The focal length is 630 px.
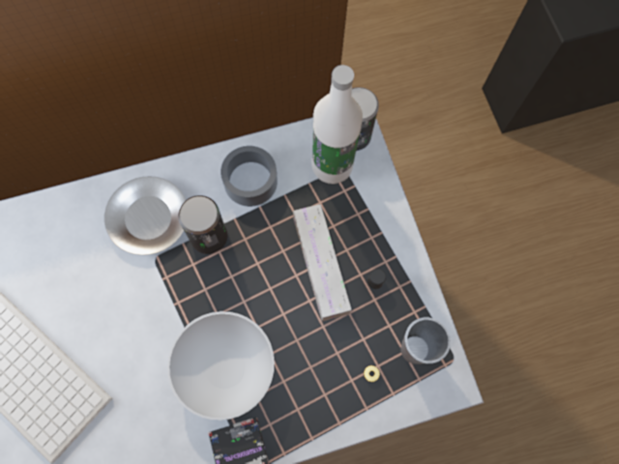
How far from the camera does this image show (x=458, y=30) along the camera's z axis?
214.0 centimetres

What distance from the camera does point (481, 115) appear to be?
2.040 metres

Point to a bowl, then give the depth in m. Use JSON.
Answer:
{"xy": [221, 365], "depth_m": 1.031}

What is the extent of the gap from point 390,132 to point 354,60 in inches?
11.44

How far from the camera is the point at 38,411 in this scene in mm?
994

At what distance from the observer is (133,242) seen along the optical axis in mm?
1089

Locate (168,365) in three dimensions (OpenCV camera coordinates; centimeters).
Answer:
(-21.9, 20.8, 97.1)

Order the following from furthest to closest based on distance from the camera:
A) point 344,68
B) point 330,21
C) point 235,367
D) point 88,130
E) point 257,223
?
point 88,130 → point 330,21 → point 257,223 → point 235,367 → point 344,68

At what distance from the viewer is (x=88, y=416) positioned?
99.6 cm

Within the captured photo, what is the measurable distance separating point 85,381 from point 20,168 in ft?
1.996

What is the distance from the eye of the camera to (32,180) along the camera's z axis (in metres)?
1.455

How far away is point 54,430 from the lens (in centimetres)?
98.6

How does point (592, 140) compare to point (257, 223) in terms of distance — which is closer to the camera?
point (257, 223)

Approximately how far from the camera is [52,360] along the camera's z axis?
1019mm

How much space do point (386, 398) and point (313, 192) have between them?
38.0 cm

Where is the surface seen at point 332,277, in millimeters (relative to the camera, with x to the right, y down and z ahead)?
(38, 77, 1045)

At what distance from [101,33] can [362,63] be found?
1.181 metres

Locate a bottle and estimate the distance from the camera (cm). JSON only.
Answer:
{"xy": [337, 130], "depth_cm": 95.1}

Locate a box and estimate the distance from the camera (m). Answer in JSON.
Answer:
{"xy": [321, 263], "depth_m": 1.052}

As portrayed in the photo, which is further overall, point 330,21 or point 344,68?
point 330,21

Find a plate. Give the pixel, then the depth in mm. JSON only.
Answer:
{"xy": [144, 215], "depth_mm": 1111}
